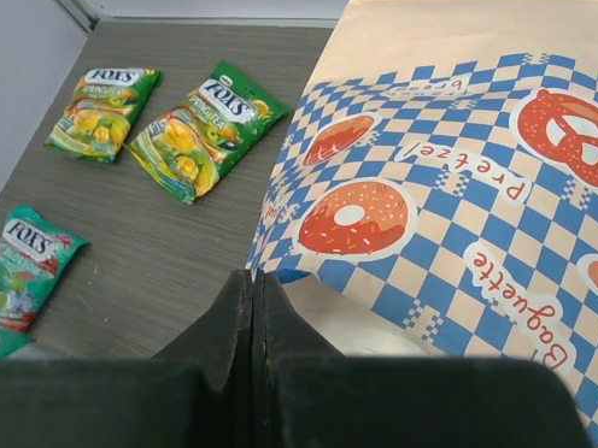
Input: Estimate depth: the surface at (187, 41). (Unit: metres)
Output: Roughly 0.651 m
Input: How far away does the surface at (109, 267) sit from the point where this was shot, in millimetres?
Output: Roughly 539 mm
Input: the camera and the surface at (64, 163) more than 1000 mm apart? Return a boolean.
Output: False
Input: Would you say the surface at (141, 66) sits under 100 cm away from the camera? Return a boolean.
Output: True
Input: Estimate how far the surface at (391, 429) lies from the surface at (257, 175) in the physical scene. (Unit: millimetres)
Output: Roughly 498 mm
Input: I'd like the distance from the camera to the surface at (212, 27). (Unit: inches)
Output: Roughly 25.5 in
